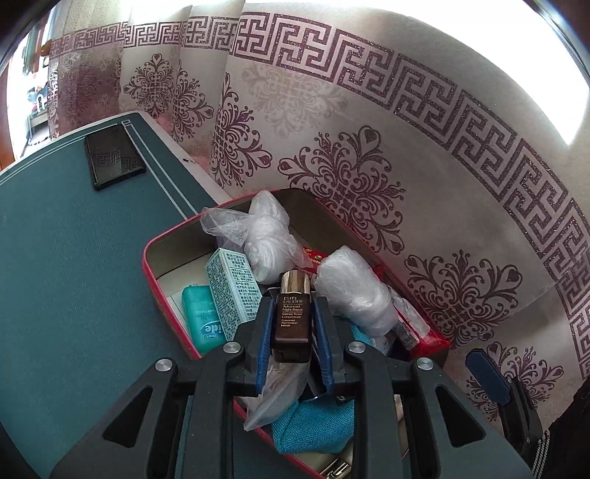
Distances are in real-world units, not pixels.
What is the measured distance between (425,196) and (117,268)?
0.272m

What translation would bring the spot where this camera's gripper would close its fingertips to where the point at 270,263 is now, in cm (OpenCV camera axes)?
(-1.4, -2.3, 2.4)

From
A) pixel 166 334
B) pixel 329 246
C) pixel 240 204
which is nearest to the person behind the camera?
pixel 166 334

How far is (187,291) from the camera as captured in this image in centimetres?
14.7

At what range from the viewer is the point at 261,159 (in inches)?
8.43

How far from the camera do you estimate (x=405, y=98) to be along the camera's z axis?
0.124 metres

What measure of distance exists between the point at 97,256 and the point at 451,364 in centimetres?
39.0

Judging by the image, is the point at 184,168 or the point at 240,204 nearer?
the point at 240,204

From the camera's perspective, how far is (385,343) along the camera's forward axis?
17.7cm

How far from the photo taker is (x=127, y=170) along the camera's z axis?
0.223 metres

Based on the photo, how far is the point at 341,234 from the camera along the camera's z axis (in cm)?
23.1

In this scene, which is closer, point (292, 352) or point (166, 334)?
point (292, 352)

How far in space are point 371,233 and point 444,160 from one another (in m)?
0.099

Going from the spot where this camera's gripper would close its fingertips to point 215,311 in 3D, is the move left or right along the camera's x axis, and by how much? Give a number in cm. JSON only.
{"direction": "left", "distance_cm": 5.3}

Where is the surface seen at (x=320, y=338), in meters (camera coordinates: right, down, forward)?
(0.012, 0.039, 0.091)

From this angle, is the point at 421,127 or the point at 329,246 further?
the point at 329,246

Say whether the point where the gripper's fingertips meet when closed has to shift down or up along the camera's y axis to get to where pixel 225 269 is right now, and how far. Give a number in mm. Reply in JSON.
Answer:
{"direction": "up", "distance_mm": 20}

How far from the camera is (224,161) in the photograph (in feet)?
0.792

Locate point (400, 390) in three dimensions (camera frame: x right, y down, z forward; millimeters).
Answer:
(40, 53, 63)

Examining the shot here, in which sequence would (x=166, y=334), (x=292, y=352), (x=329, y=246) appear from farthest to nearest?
(x=329, y=246), (x=166, y=334), (x=292, y=352)

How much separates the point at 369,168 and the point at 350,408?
182 millimetres

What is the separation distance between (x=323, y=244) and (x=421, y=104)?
17.6 cm

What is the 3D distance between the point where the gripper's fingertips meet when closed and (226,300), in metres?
0.043

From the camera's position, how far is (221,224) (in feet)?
0.526

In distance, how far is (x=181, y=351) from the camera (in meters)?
0.150

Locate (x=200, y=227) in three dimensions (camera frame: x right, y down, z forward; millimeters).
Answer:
(-74, -15, 174)

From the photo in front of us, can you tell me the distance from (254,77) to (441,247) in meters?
0.213
